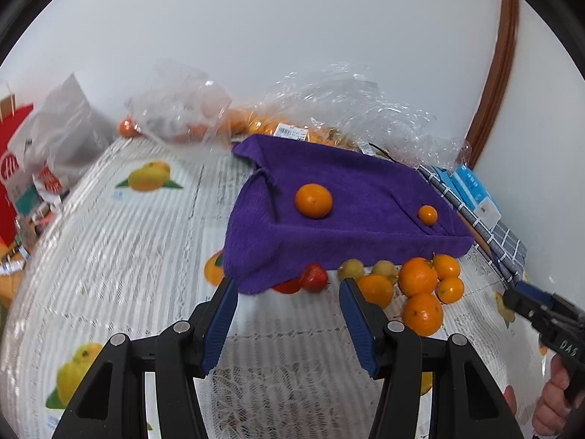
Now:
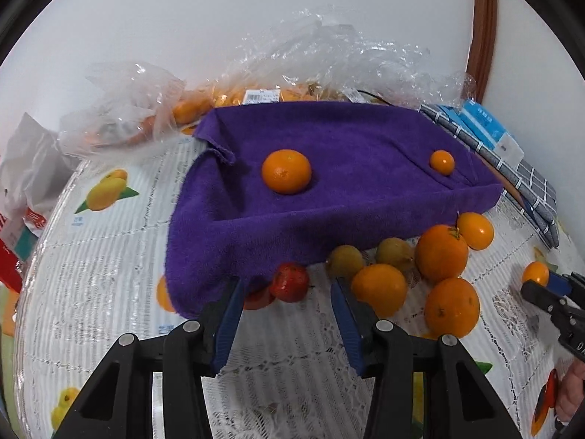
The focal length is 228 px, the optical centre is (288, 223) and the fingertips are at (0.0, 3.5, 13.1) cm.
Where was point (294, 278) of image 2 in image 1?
[319, 274]
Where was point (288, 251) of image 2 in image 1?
[316, 255]
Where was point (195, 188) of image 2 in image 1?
[251, 197]
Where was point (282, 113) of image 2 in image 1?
[308, 153]
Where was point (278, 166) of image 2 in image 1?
[310, 195]
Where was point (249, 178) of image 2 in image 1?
[281, 199]
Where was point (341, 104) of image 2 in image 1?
[355, 154]
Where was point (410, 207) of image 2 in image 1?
[399, 243]
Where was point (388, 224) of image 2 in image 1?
[381, 252]
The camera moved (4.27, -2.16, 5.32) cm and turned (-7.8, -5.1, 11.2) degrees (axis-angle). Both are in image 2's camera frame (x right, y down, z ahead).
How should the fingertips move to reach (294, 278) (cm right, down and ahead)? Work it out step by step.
Match in image 1: (319, 274)
Lens distortion: small
With the camera's turn undone = (319, 274) rotated by (7.8, 5.1, -11.2) degrees = (345, 234)
Parallax in x = 345 - 294 = 51 px
Pixels from centre = 345 - 288 = 57 px
Depth = (focal length × move right - pixels from centre × move ahead) / parallax = (228 × 4.27 - 57 × 5.32) / 51 = (973.56 - 303.24) / 51 = 670.32 / 51 = 13.1 cm
Right of the camera = (x - centre x) × depth / focal length = (294 - 288) × 13.1 / 228 = 0.3 cm
Down from the camera = (y - centre y) × depth / focal length = (278 - 223) × 13.1 / 228 = 3.2 cm
Offset = (right, down, depth) - fingertips = (0.3, 3.2, 13.1) - (0.0, 3.5, 13.1) = (0.3, -0.3, 0.0) cm
Would closing now pinch that exact spot? yes
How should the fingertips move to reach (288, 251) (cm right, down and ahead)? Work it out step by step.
Match in image 1: (316, 255)
Lens distortion: small
With the camera's turn undone = (316, 255) rotated by (7.8, 5.1, -11.2) degrees = (339, 216)
Parallax in x = 339 - 288 = 51 px
Pixels from centre = 339 - 288 = 51 px
Depth = (focal length × move right - pixels from centre × move ahead) / parallax = (228 × 4.27 - 51 × 5.32) / 51 = (973.56 - 271.32) / 51 = 702.24 / 51 = 13.8 cm
Right of the camera = (x - centre x) × depth / focal length = (288 - 288) × 13.8 / 228 = 0.0 cm
Down from the camera = (y - centre y) × depth / focal length = (251 - 223) × 13.8 / 228 = 1.7 cm
Offset = (right, down, depth) - fingertips = (0.0, 1.7, 13.8) - (0.0, 3.5, 13.1) = (0.0, -1.8, 0.7) cm
Would closing now pinch that exact spot? maybe
